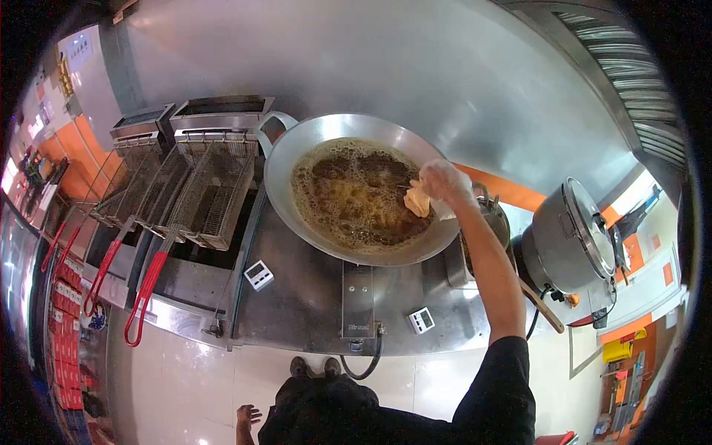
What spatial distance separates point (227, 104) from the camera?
1.996ft

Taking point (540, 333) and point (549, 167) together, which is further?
point (549, 167)

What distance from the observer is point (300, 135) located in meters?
0.59

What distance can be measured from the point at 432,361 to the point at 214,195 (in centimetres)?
153.1

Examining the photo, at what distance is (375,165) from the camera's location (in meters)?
0.64

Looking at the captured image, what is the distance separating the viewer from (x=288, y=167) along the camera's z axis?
0.54 meters

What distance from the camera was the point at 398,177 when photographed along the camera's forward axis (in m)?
0.63

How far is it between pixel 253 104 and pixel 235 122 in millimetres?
86

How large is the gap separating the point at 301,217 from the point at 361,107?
0.61 m

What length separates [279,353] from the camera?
4.180ft

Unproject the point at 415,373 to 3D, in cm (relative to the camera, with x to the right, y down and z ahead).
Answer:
(45.2, 94.6, 127.3)

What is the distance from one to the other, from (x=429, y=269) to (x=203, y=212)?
0.80m

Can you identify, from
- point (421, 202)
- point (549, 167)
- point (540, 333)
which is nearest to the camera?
point (421, 202)

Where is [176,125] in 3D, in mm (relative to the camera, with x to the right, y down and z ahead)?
(-616, -387, 578)

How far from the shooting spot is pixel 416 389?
3.989 ft

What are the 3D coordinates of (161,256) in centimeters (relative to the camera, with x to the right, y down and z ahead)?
(-38.0, 4.8, 34.6)

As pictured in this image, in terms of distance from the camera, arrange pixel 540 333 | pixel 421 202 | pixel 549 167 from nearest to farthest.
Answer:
pixel 421 202, pixel 540 333, pixel 549 167

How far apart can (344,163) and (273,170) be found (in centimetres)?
22.1

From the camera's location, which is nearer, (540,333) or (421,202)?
(421,202)

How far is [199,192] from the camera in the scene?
24.44 inches

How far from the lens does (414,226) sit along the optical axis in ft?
1.83

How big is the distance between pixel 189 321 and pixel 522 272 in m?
1.29
